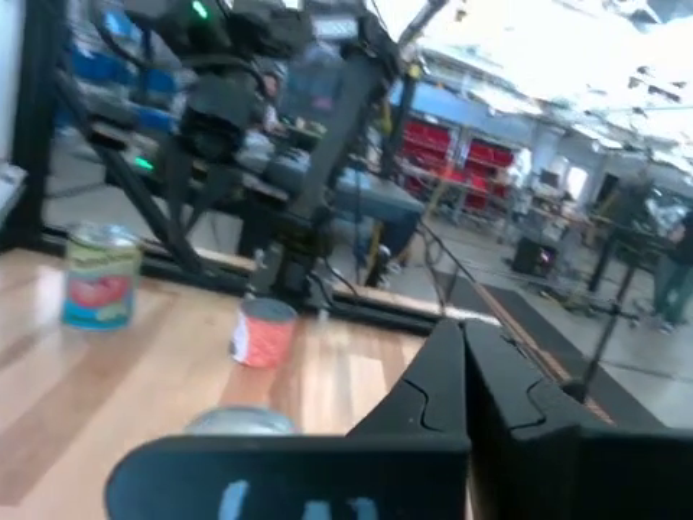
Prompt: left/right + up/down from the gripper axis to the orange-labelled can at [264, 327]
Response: left by 16.8 cm and down by 19.1 cm

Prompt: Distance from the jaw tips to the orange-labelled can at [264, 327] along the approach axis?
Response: about 35.9 cm

